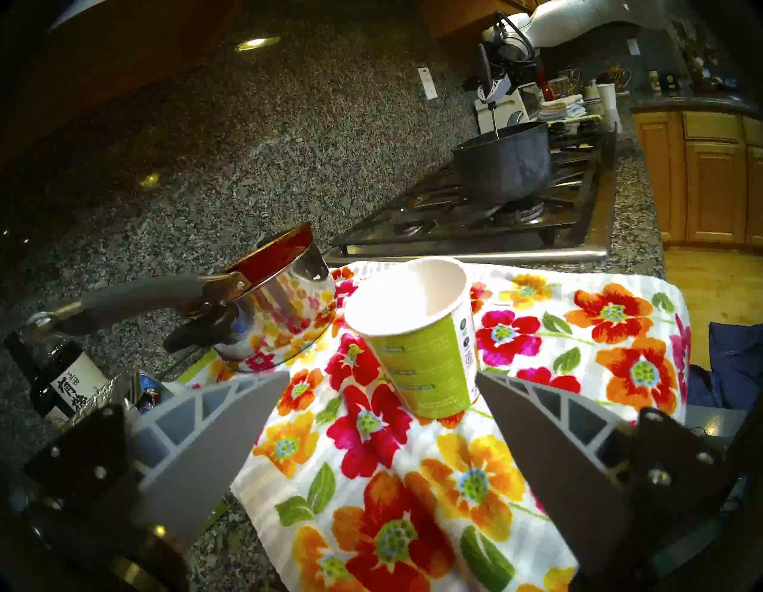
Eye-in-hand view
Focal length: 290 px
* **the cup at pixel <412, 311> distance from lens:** 0.23 m
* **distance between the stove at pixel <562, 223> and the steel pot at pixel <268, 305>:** 0.35 m
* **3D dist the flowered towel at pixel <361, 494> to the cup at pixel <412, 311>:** 0.13 m
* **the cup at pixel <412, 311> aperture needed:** 0.07 m
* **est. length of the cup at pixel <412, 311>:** 0.11 m
